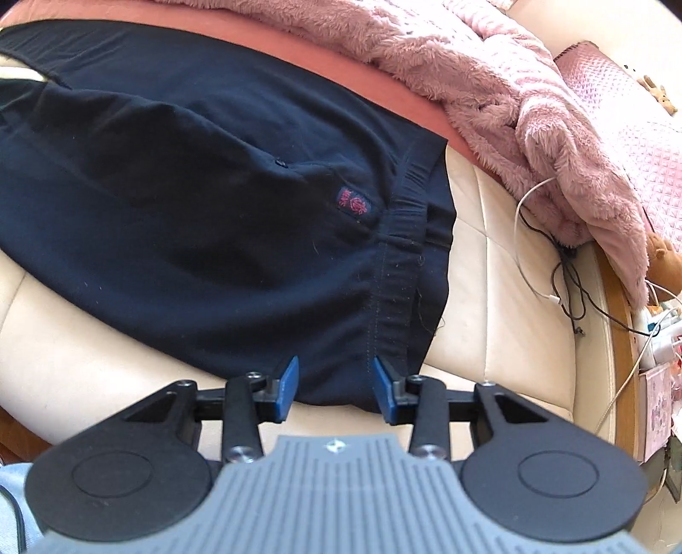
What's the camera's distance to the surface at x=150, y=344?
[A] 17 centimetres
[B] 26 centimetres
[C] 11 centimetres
A
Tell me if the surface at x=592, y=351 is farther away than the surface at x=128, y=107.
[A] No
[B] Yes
B
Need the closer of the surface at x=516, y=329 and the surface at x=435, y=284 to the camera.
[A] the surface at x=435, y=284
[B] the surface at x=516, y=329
A
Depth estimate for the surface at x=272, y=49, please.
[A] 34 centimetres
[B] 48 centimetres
A
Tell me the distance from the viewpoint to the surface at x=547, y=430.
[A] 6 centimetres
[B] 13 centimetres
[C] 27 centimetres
A
